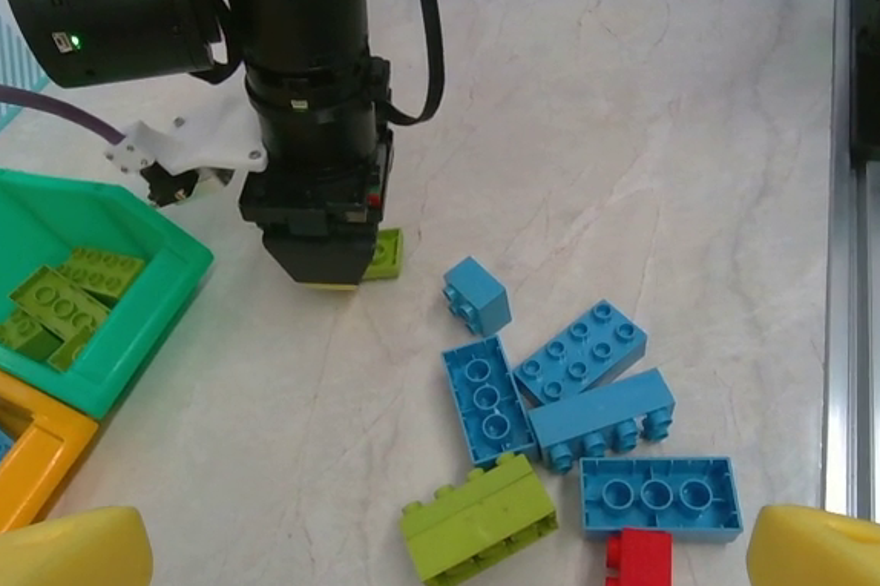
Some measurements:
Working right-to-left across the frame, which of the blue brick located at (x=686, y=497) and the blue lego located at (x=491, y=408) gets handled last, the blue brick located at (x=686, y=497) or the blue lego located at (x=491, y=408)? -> The blue lego
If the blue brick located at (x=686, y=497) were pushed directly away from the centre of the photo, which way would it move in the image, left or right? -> Right
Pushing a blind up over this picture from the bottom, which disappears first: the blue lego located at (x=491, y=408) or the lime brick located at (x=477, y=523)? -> The lime brick
